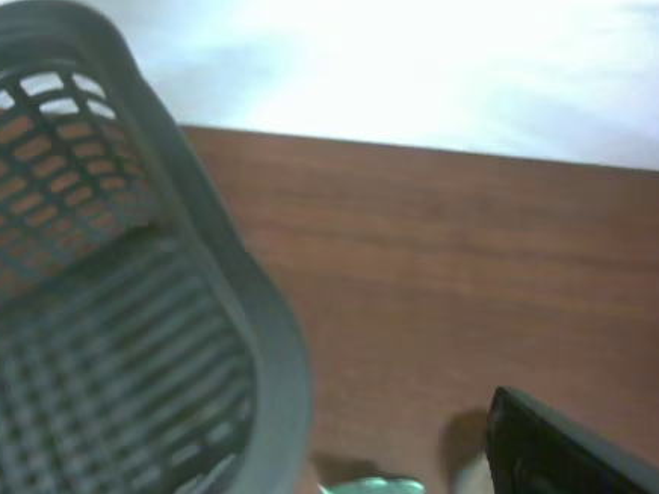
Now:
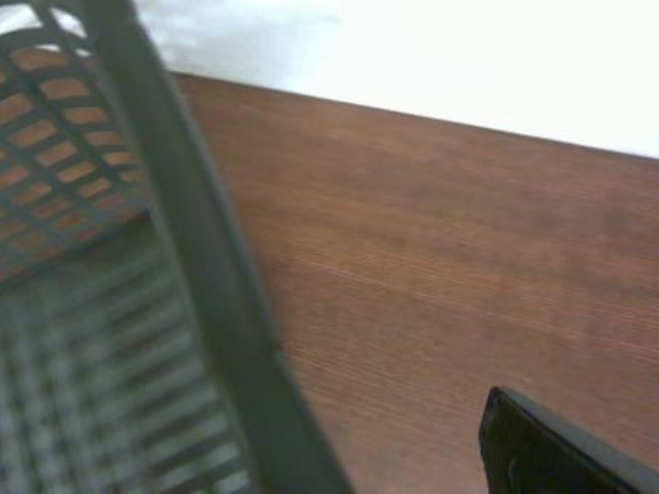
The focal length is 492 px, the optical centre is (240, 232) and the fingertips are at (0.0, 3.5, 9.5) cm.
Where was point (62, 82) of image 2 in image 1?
[73, 125]
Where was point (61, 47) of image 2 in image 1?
[75, 100]
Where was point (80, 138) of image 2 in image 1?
[82, 169]
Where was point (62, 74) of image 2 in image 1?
[73, 120]
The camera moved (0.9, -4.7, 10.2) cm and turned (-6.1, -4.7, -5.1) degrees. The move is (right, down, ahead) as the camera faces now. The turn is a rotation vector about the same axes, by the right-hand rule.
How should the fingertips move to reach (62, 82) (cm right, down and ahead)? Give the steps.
Same point in image 1: (73, 125)
Lens distortion: small
Corrected for the turn = (73, 125) rotated by (6.1, 4.7, 5.1) degrees = (125, 59)
Disparity in x = 125 - 62 = 63 px
Pixels from centre = 125 - 240 = -115 px
Depth = (focal length * move right - pixels from centre * move ahead) / disparity = (492 * 0.9 - (-115) * 10.2) / 63 = (442.8 - (-1173)) / 63 = 1615.8 / 63 = 25.6 cm
Right of the camera = (x - centre x) * depth / focal length = (62 - 240) * 25.6 / 492 = -9.3 cm
Down from the camera = (y - centre y) * depth / focal length = (82 - 232) * 25.6 / 492 = -7.8 cm
Offset = (right, down, depth) - fingertips = (-9.3, -7.8, 25.6) - (0.0, 3.5, 9.5) = (-9.3, -11.3, 16.1) cm
Between the fingers? no
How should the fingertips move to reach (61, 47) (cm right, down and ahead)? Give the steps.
Same point in image 1: (75, 100)
Lens distortion: small
Corrected for the turn = (75, 100) rotated by (6.1, 4.7, 5.1) degrees = (128, 33)
Disparity in x = 128 - 61 = 67 px
Pixels from centre = 128 - 240 = -112 px
Depth = (focal length * move right - pixels from centre * move ahead) / disparity = (492 * 0.9 - (-112) * 10.2) / 67 = (442.8 - (-1142.4)) / 67 = 1585.2 / 67 = 23.7 cm
Right of the camera = (x - centre x) * depth / focal length = (61 - 240) * 23.7 / 492 = -8.6 cm
Down from the camera = (y - centre y) * depth / focal length = (47 - 232) * 23.7 / 492 = -8.9 cm
Offset = (right, down, depth) - fingertips = (-8.6, -8.9, 23.7) - (0.0, 3.5, 9.5) = (-8.6, -12.4, 14.2) cm
Between the fingers? no
